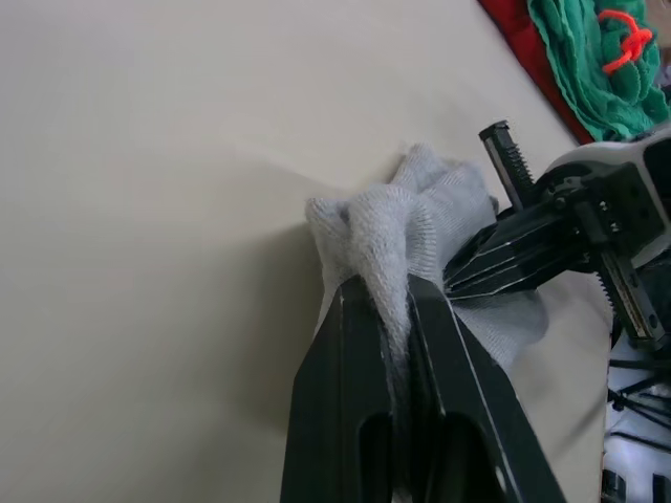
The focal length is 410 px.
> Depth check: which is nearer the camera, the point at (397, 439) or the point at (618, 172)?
The point at (397, 439).
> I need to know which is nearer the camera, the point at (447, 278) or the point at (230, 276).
The point at (230, 276).
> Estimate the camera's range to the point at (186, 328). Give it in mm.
Approx. 102 mm.
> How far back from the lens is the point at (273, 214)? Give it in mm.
Approx. 127 mm.
